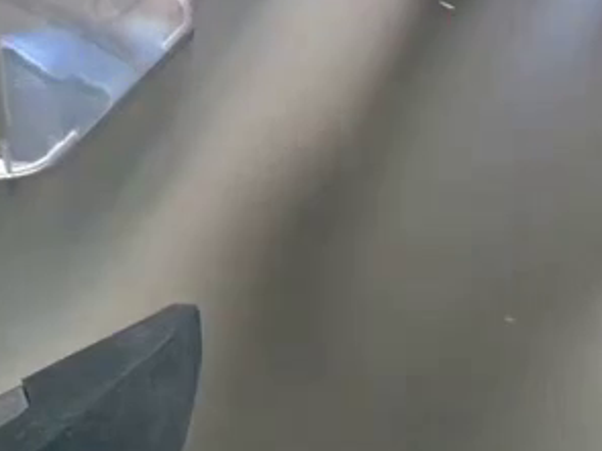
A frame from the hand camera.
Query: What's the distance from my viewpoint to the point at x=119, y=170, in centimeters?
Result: 28
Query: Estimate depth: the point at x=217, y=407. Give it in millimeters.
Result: 241
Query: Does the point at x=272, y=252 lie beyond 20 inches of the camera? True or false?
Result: false
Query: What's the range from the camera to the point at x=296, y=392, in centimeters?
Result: 25
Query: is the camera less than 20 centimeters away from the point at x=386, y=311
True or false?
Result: false
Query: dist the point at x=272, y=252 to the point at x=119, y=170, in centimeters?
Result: 7
